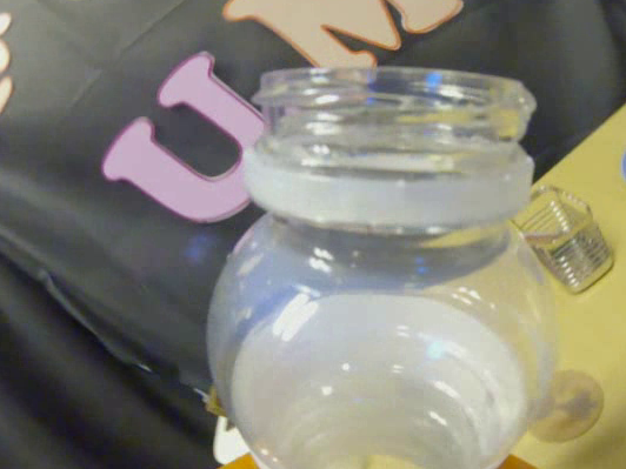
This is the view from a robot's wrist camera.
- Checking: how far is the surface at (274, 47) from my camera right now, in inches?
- Somewhere near 23.8 inches.
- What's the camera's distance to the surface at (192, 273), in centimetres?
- That's 73.1 centimetres.
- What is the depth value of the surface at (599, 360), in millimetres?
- 295 millimetres from the camera.
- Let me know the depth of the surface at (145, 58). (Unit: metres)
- Estimated at 0.601 metres.
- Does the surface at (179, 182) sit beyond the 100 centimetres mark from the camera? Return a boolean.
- False
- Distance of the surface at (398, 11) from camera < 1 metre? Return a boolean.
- True
